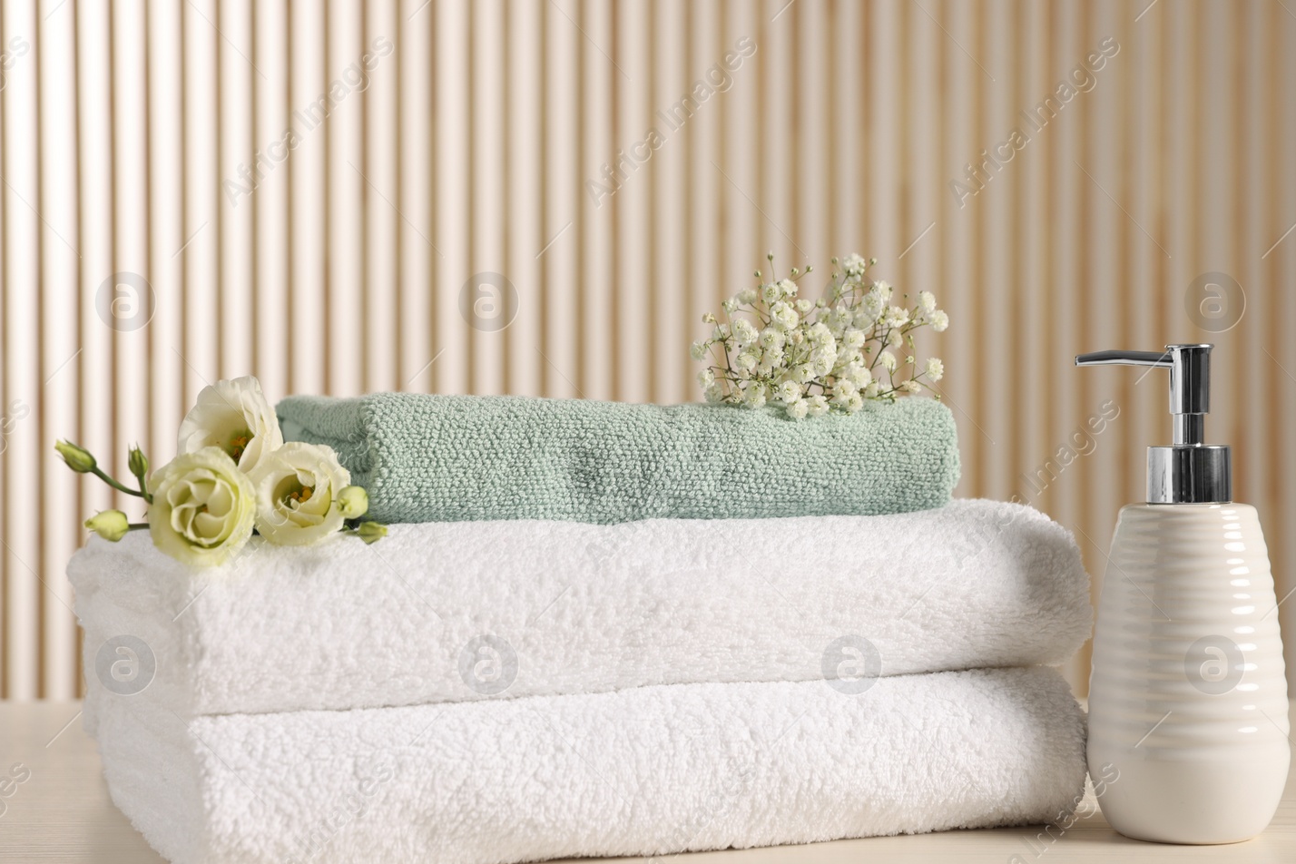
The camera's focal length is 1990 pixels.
End to end, the mint green towel at [626, 457] spans about 9.5 in.
If the stack of towels and the gypsophila sprig were placed side by side, the bigger would be the stack of towels.
The maximum extent of the folded white towel at [585, 610] is roughly 13.5 in.
Lengthwise, the soap dispenser comes in at around 6.7 in.
A grasp on the soap dispenser requires a jaw opening of about 2.5 in.
The estimated length of the pump nozzle is 2.1 in.
